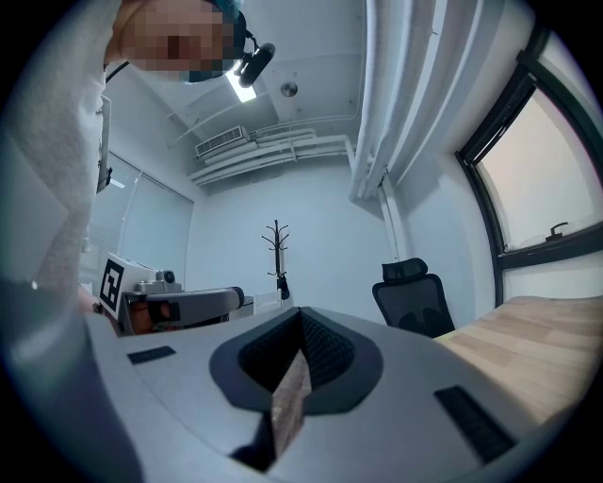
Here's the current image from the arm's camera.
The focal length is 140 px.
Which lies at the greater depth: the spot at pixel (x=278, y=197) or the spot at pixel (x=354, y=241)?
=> The spot at pixel (x=278, y=197)
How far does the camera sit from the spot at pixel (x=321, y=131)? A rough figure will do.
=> 2.0 m
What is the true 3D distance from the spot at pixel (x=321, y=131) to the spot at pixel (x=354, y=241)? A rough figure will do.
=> 1.9 m
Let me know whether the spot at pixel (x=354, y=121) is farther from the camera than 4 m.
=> No
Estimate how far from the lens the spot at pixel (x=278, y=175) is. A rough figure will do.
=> 2.3 m
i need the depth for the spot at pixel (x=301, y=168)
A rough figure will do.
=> 2.2 m
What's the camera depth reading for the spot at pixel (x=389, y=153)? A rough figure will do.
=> 1.0 m
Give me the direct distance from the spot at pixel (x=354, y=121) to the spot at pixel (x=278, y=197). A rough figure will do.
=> 1.7 m
